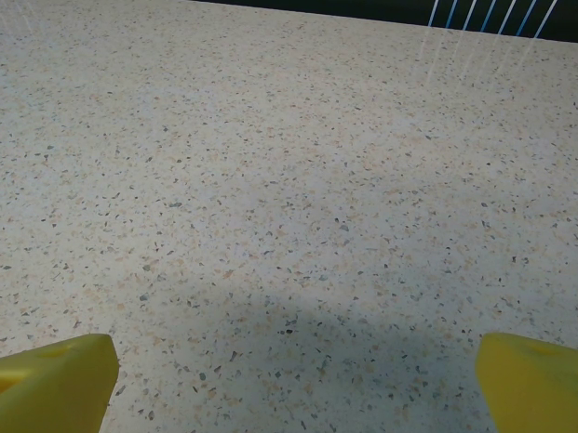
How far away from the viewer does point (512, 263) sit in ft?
0.65

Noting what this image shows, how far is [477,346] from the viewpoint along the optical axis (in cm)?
17.0

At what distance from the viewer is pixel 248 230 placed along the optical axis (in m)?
0.21

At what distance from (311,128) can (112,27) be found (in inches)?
9.78

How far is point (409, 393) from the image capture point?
156 mm

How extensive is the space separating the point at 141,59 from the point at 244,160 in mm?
166

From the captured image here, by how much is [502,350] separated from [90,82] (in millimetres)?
336

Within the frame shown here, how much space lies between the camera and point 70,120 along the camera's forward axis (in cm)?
26.9

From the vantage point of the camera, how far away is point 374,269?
0.19m

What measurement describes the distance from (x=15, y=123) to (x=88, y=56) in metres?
0.10

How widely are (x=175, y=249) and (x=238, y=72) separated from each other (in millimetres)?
183

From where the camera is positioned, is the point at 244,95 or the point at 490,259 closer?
the point at 490,259

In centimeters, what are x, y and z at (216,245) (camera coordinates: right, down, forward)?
(-4.0, 1.6, 20.2)

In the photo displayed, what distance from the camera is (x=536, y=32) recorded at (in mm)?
379

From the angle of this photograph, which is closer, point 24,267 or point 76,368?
point 76,368

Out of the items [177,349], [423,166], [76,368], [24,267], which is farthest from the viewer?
[423,166]

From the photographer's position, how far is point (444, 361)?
165mm

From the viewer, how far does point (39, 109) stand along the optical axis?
0.28 meters

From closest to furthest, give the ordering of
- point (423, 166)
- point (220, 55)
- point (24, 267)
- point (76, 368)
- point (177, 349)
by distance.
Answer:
1. point (76, 368)
2. point (177, 349)
3. point (24, 267)
4. point (423, 166)
5. point (220, 55)

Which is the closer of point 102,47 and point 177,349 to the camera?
point 177,349

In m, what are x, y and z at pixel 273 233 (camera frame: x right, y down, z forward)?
(-0.009, 0.010, 0.208)

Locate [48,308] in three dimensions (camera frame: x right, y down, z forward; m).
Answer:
(-0.118, 0.045, 0.178)

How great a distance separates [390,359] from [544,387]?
10.0cm
